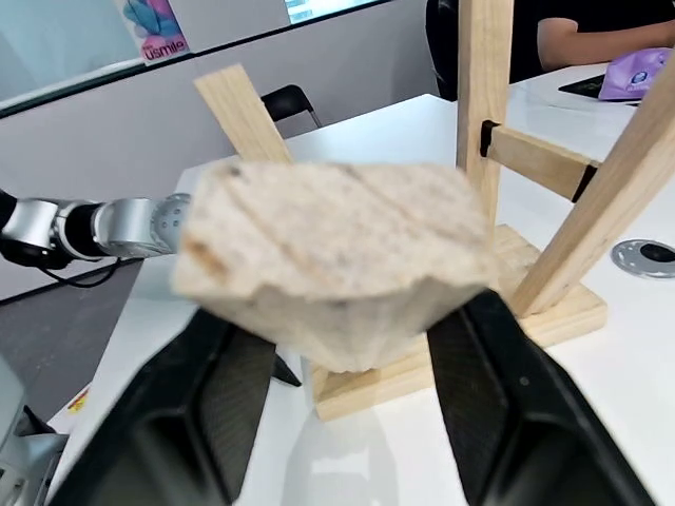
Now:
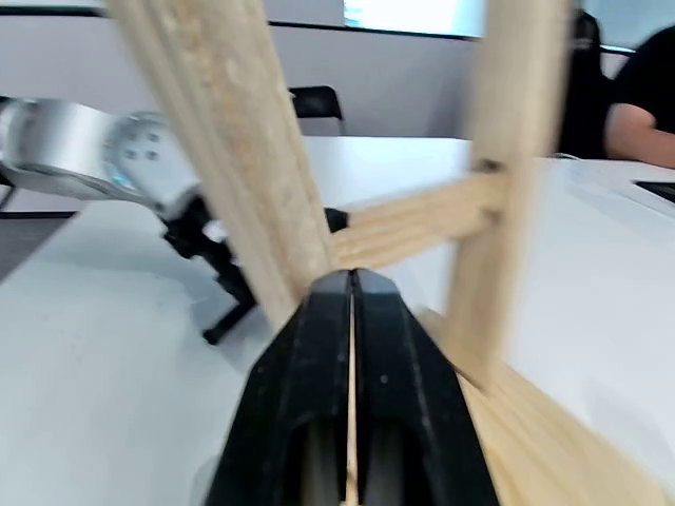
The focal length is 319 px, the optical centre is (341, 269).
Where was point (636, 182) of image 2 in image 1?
[560, 88]
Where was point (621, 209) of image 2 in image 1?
[542, 118]
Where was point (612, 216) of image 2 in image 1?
[532, 128]
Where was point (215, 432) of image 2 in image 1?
hidden
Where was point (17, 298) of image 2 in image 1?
[149, 299]
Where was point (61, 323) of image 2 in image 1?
[181, 302]
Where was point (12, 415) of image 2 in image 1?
hidden
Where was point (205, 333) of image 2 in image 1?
hidden
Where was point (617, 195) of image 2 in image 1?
[541, 107]
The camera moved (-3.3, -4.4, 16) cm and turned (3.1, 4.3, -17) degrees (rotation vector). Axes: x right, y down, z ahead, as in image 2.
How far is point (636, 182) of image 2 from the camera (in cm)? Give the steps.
In image 1: (560, 88)
Lens distortion: small
Corrected for the turn = (560, 88) rotated by (-3.1, -4.3, 17) degrees = (559, 181)
Shift in x = 559 − 636 = -77 px
Pixels from centre = 559 − 341 = 218 px
Depth = (focal length × move right − pixels from centre × move ahead) ÷ shift = (319 × (-3.3) − 218 × 16) ÷ (-77) = (-1052.7 − 3488) ÷ (-77) = -4540.7 ÷ (-77) = 59.0 cm
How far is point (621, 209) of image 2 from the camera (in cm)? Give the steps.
In image 1: (542, 118)
Lens distortion: small
Corrected for the turn = (542, 118) rotated by (-3.1, -4.3, 17) degrees = (537, 202)
Shift in x = 537 − 621 = -84 px
Pixels from centre = 537 − 341 = 196 px
Depth = (focal length × move right − pixels from centre × move ahead) ÷ shift = (319 × (-3.3) − 196 × 16) ÷ (-84) = (-1052.7 − 3136) ÷ (-84) = -4188.7 ÷ (-84) = 49.9 cm
